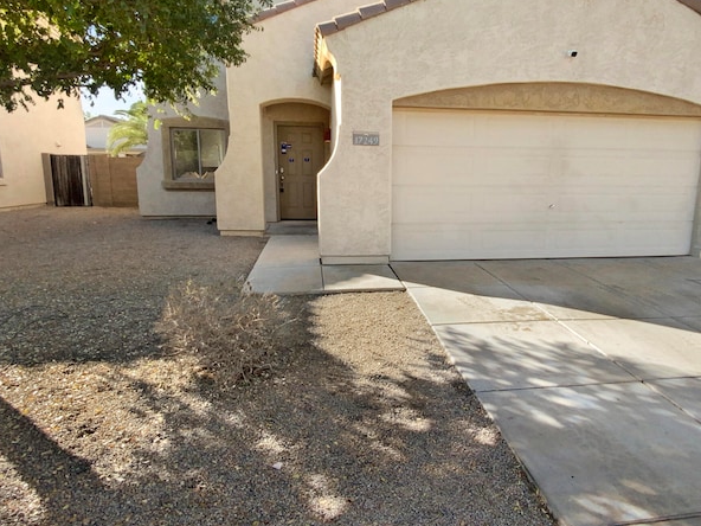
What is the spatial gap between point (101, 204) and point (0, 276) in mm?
12184

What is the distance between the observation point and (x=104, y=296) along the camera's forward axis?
6.89 meters

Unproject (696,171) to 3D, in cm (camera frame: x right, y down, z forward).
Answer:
(620, -164, 851)

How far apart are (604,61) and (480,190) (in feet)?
9.03

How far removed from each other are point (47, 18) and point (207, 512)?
4034mm

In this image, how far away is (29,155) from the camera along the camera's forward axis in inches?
748

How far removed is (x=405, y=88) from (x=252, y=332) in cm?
476

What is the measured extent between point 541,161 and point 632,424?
18.9ft

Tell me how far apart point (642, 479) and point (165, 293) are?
5.93 m

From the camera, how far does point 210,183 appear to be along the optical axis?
14940 mm

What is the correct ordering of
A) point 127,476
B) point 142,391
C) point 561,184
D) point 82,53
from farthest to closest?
point 561,184
point 82,53
point 142,391
point 127,476

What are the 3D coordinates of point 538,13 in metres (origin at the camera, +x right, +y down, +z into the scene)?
(2.86, -3.76, 7.40)

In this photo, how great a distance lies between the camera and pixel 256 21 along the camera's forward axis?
428 inches

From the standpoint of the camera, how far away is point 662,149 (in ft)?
27.5

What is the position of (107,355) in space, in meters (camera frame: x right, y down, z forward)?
(-2.21, 0.85, 4.97)

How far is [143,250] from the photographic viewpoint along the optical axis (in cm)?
1006

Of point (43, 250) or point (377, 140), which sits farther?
point (43, 250)

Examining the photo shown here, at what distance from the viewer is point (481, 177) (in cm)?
828

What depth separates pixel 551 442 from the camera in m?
3.29

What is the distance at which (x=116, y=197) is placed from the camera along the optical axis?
19.3 meters

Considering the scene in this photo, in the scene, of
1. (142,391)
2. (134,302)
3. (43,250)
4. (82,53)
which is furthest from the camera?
(43,250)

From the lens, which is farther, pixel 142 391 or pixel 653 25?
pixel 653 25

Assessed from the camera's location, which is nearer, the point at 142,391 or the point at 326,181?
the point at 142,391
